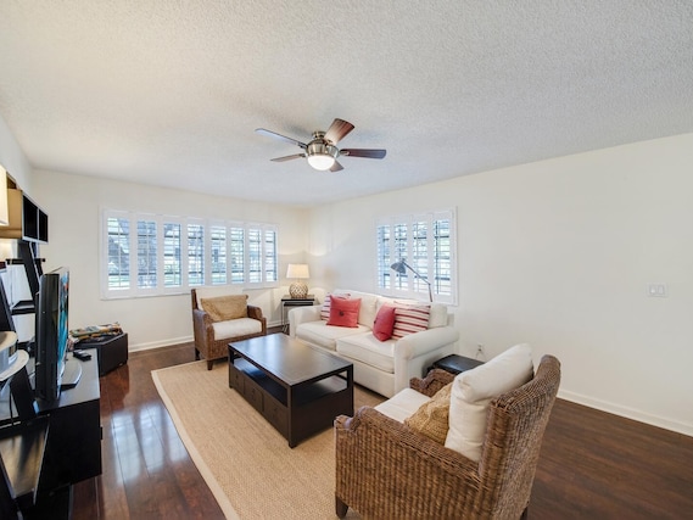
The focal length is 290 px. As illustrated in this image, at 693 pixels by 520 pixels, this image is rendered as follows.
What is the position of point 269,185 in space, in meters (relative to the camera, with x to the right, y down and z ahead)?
(-1.08, -1.04, 4.11)

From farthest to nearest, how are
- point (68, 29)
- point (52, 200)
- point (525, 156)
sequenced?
1. point (52, 200)
2. point (525, 156)
3. point (68, 29)

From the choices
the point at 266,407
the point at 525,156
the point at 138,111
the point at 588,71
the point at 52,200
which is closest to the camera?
the point at 588,71

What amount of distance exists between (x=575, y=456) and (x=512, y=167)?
2713mm

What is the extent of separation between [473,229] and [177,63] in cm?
331

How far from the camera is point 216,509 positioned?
1.60 m

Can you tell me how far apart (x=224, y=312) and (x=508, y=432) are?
151 inches

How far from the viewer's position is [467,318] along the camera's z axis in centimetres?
371

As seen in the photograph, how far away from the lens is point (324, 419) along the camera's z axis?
2.30 m

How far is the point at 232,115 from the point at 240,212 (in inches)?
127

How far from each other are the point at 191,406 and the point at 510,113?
354 centimetres

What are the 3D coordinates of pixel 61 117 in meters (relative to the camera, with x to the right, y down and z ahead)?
(-2.11, -1.05, 2.13)

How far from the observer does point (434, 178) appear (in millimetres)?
3810

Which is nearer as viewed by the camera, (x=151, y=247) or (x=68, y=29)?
(x=68, y=29)

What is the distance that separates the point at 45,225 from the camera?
7.96 feet

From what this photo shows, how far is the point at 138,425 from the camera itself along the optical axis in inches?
92.5

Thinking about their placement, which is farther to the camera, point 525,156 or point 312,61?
point 525,156

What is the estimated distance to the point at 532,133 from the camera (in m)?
2.44

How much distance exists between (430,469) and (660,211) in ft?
9.57

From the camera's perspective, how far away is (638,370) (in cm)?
261

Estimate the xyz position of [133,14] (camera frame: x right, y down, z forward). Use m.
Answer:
(-0.91, -1.05, 1.24)

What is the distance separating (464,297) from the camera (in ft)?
12.3

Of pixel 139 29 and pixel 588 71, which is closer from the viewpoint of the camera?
pixel 139 29
